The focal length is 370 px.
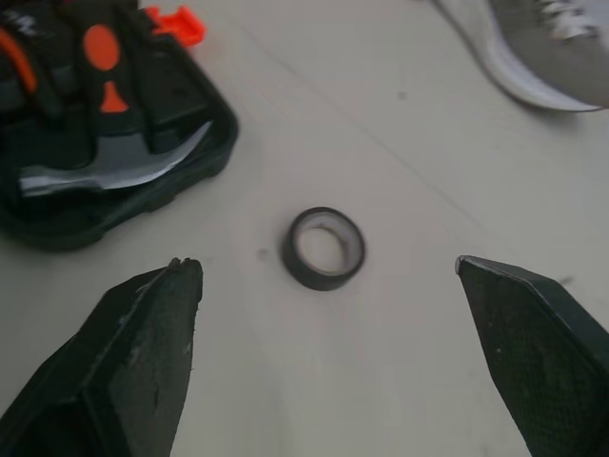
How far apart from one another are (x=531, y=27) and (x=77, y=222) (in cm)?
46.9

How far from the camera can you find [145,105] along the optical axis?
0.684 ft

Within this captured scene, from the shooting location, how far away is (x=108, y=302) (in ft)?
0.22

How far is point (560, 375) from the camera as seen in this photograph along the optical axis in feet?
0.20

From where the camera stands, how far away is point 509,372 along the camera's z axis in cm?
7.7

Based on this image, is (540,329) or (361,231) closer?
(540,329)

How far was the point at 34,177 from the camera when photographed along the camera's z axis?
0.559 ft

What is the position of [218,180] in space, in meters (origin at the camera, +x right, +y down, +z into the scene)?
(-0.053, -0.030, 0.223)

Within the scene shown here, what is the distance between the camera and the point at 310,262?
0.706 feet

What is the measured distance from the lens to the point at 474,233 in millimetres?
268

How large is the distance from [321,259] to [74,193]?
132 millimetres

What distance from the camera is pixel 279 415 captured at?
0.522 ft

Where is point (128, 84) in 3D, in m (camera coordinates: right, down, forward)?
(-0.102, -0.084, 0.212)

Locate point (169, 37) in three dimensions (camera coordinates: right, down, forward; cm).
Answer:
(-8.9, -12.6, 24.0)

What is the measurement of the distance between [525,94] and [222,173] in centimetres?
35.8

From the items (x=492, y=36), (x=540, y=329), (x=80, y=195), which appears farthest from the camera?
(x=492, y=36)

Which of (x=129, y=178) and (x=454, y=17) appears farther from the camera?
(x=454, y=17)

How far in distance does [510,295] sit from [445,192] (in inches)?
8.72

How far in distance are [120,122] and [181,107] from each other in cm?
3.5

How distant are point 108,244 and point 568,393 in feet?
0.61

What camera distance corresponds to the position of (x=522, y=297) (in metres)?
0.07

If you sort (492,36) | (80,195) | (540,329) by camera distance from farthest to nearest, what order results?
(492,36)
(80,195)
(540,329)
